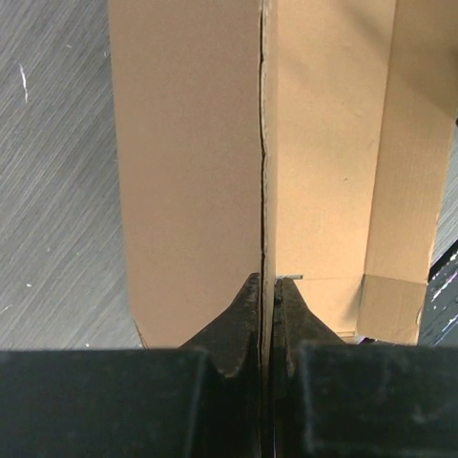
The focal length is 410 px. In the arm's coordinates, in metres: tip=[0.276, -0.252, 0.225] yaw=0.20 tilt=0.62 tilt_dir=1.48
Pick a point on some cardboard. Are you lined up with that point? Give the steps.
Cardboard: at (299, 162)
Going straight down, the gripper lands at: (221, 185)
Gap right in the picture ≈ 0.066 m
Gap up in the picture ≈ 0.018 m
Picture right, in the arm's axes = (cos(yaw), sin(yaw)) = (cos(0.20), sin(0.20)) = (0.980, 0.199)
Picture up, in the arm's axes = (-sin(yaw), cos(yaw)) = (-0.199, 0.980)
Move = gap right × picture right + gap up × picture up = 0.066 × (0.980, 0.199) + 0.018 × (-0.199, 0.980) = (0.061, 0.031) m
New position = tip + move = (0.276, -0.252) + (0.061, 0.031) = (0.337, -0.221) m
Length of the move = √(0.061² + 0.031²) = 0.068 m
Lined up (within 0.02 m)? 0.068 ≥ 0.02, so no
